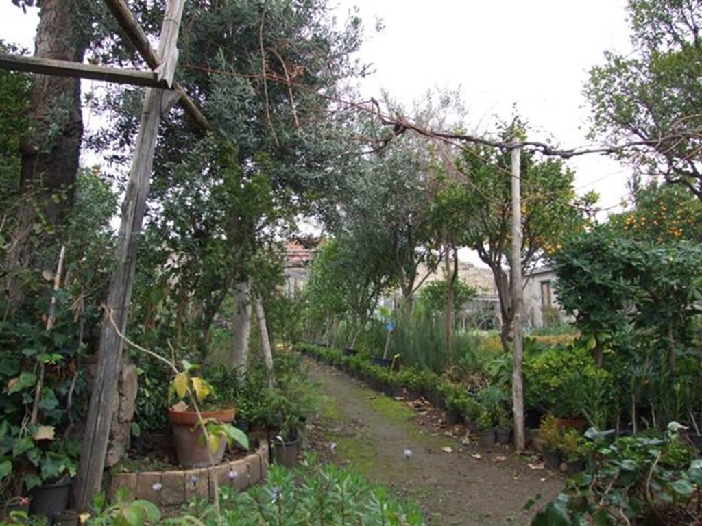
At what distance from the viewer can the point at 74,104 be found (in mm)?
4414

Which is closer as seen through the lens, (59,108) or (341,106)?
(59,108)

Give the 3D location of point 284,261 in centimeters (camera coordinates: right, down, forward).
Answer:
(-57, -1, 469)

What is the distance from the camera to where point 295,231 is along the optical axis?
15.7 feet

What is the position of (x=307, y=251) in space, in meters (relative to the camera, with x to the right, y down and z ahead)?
(-0.49, -0.14, 6.19)

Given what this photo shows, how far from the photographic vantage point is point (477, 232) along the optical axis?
23.2 ft

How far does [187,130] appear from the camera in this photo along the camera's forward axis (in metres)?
4.97

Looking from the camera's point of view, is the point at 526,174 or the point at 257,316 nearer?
the point at 257,316

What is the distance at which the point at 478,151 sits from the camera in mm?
6426

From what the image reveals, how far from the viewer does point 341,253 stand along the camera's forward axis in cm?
1119

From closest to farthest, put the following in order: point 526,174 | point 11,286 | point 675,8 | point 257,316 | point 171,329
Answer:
point 11,286 < point 171,329 < point 257,316 < point 526,174 < point 675,8

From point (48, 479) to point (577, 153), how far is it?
4185mm

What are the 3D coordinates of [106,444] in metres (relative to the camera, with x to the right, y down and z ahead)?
(-1.43, 1.06, 3.20)

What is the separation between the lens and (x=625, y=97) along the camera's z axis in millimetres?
10289

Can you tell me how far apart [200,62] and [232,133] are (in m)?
0.68

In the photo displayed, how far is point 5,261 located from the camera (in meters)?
3.47

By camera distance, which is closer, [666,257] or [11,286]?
[11,286]

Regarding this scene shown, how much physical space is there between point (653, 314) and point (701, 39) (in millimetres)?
7585

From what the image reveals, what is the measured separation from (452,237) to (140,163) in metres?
5.38

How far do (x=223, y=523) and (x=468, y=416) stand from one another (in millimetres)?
4488

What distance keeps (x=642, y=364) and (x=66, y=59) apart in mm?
5489

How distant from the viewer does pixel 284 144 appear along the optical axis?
195 inches

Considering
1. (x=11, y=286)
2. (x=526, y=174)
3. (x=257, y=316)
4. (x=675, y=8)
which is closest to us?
(x=11, y=286)
